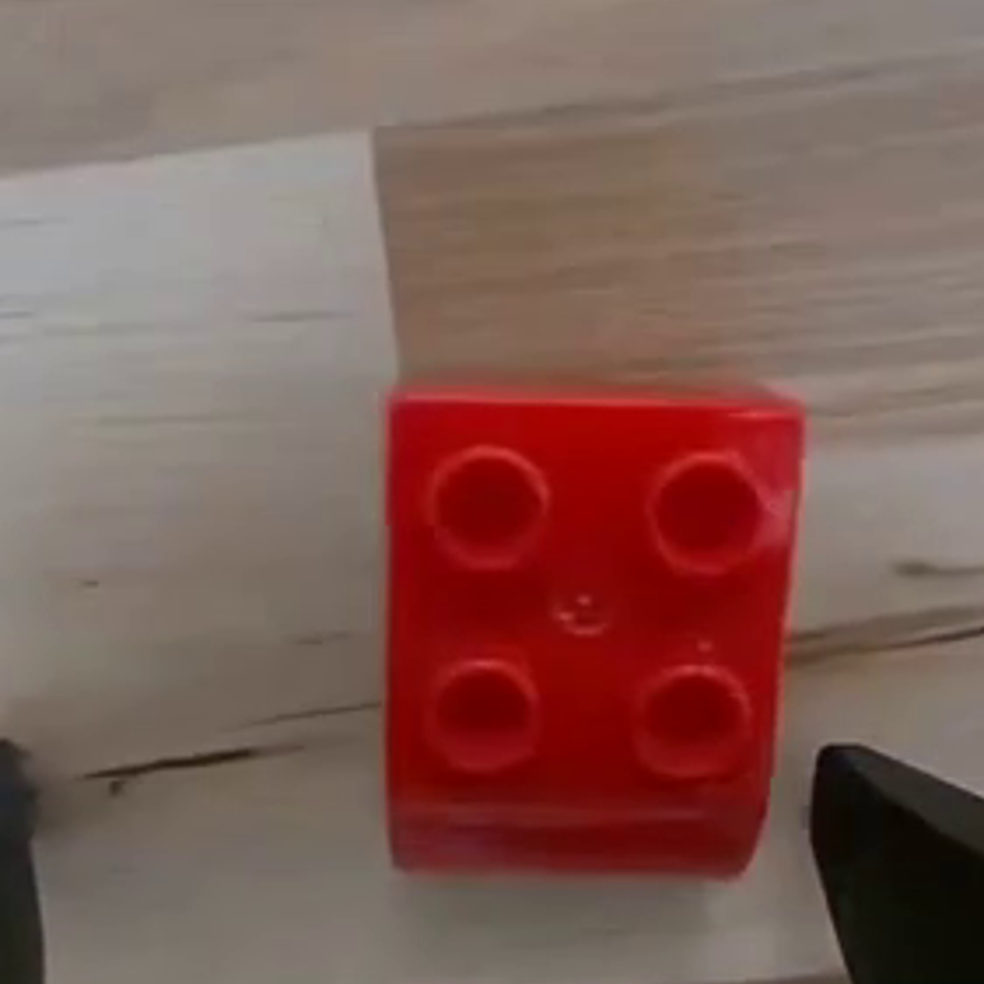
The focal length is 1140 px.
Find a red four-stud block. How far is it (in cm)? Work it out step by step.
Position in the image: (583, 621)
Edges: (388, 630), (787, 634)
Apparent size = sqrt((787 - 388)^2 + (634 - 630)^2) = 399 px
True size: about 3.2 cm
Depth = focal length * true size / apparent size = 1140 * 3.2 / 399 = 9.1 cm
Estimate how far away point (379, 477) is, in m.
0.110
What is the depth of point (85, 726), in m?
0.116
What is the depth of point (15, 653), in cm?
11.4
